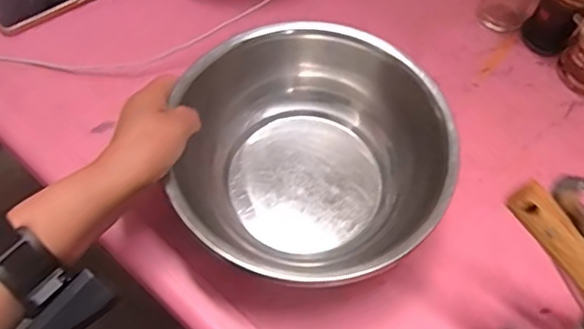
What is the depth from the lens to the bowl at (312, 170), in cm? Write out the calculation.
Edge pixels: (169, 174), (458, 172)
Physical size across the line of sight ≈ 26.7 cm
Apparent size = sqrt((458 - 169)^2 + (174 - 172)^2) = 289 px
Focal length ≈ 580 px
Depth = focal length * physical size / apparent size = 580 * 26.7 / 289 = 53.6 cm
